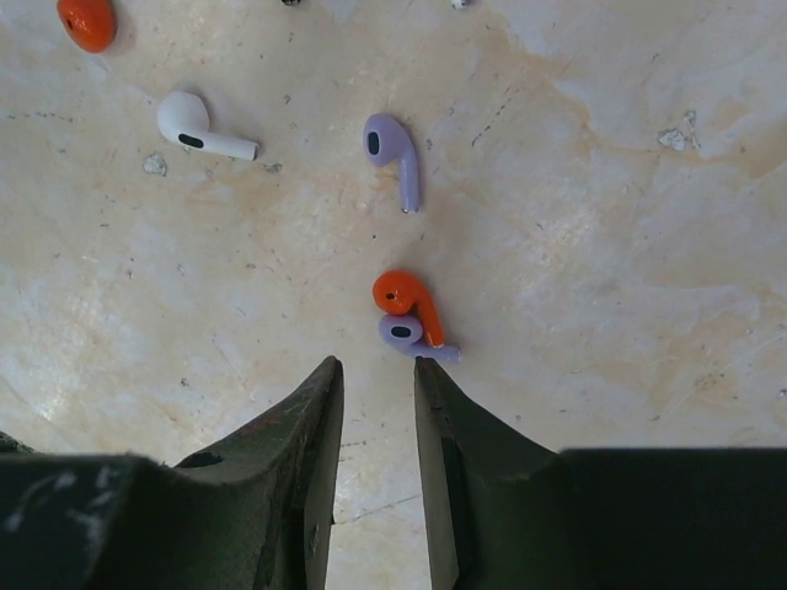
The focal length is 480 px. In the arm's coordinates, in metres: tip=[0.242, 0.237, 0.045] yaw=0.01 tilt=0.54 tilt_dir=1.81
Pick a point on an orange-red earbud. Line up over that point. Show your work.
Orange-red earbud: at (397, 291)
Going straight down, the gripper lands at: (391, 333)
Gap right in the picture ≈ 0.002 m
Gap up in the picture ≈ 0.016 m
Picture right, in the arm's axes = (cos(yaw), sin(yaw)) = (cos(0.01), sin(0.01)) = (1.000, 0.010)
Picture up, in the arm's axes = (-sin(yaw), cos(yaw)) = (-0.010, 1.000)
Move = gap right × picture right + gap up × picture up = 0.002 × (1.000, 0.010) + 0.016 × (-0.010, 1.000) = (0.002, 0.016) m
Target = tip + move = (0.242, 0.237) + (0.002, 0.016) = (0.244, 0.253) m
Length of the move = √(0.002² + 0.016²) = 0.016 m
Lined up already (within 0.02 m)? 0.016 < 0.02, so yes
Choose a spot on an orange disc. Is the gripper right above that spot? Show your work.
Orange disc: at (83, 27)
Going straight down, the gripper lands at: (391, 333)
Gap right in the picture ≈ -0.095 m
Gap up in the picture ≈ 0.097 m
Picture right, in the arm's axes = (cos(yaw), sin(yaw)) = (cos(0.01), sin(0.01)) = (1.000, 0.010)
Picture up, in the arm's axes = (-sin(yaw), cos(yaw)) = (-0.010, 1.000)
Move = gap right × picture right + gap up × picture up = -0.095 × (1.000, 0.010) + 0.097 × (-0.010, 1.000) = (-0.096, 0.096) m
Target = tip + move = (0.242, 0.237) + (-0.096, 0.096) = (0.146, 0.333) m
Length of the move = √((-0.096)² + 0.096²) = 0.136 m
Lined up (within 0.02 m)? 0.136 ≥ 0.02, so no
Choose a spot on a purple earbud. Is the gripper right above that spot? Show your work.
Purple earbud: at (386, 140)
Going straight down, the gripper lands at: (391, 333)
Gap right in the picture ≈ -0.001 m
Gap up in the picture ≈ 0.065 m
Picture right, in the arm's axes = (cos(yaw), sin(yaw)) = (cos(0.01), sin(0.01)) = (1.000, 0.010)
Picture up, in the arm's axes = (-sin(yaw), cos(yaw)) = (-0.010, 1.000)
Move = gap right × picture right + gap up × picture up = -0.001 × (1.000, 0.010) + 0.065 × (-0.010, 1.000) = (-0.002, 0.065) m
Target = tip + move = (0.242, 0.237) + (-0.002, 0.065) = (0.240, 0.302) m
Length of the move = √((-0.002)² + 0.065²) = 0.065 m
Lined up (within 0.02 m)? 0.065 ≥ 0.02, so no
